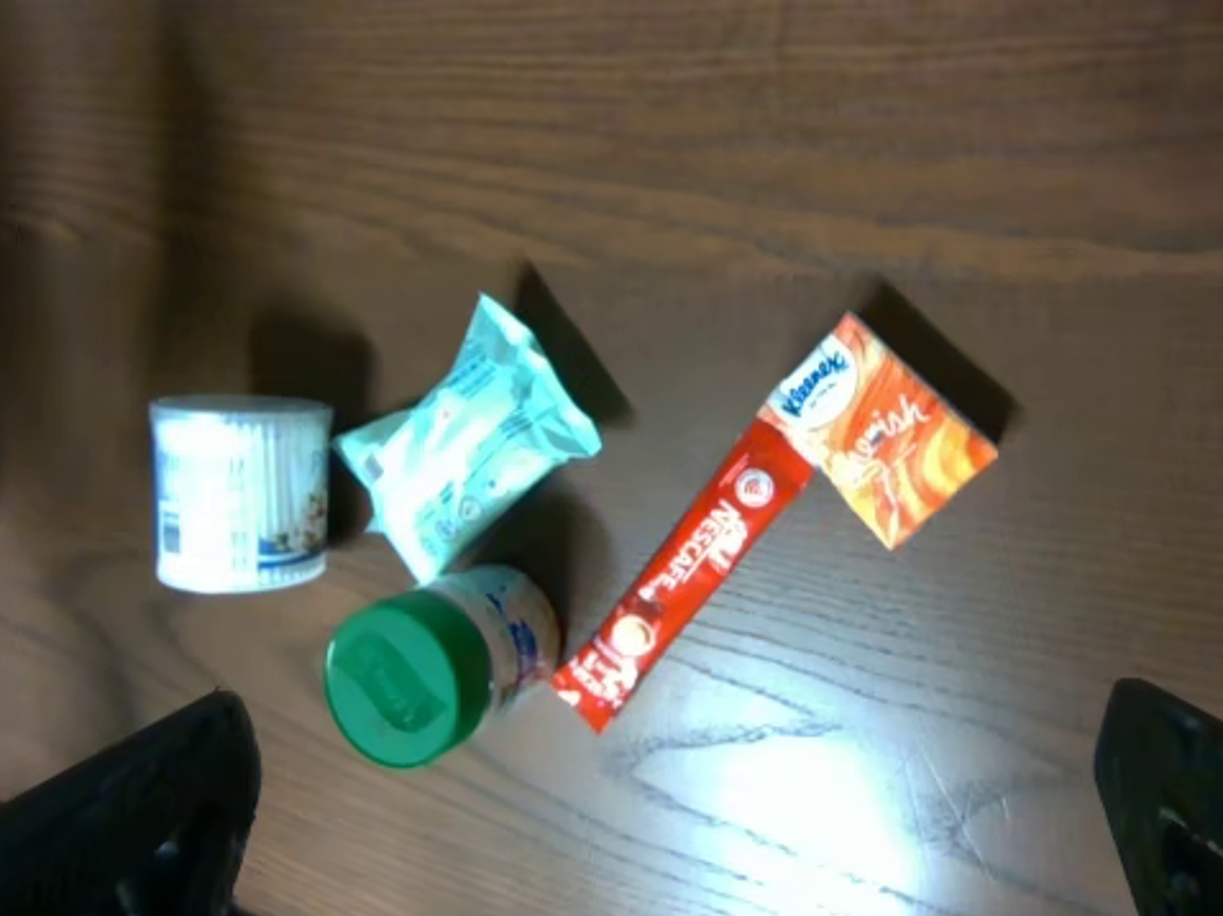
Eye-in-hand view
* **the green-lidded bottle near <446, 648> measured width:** 5.7 centimeters
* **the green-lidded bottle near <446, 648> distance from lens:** 31.1 centimeters
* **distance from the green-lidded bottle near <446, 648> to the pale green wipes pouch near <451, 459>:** 9.0 centimeters
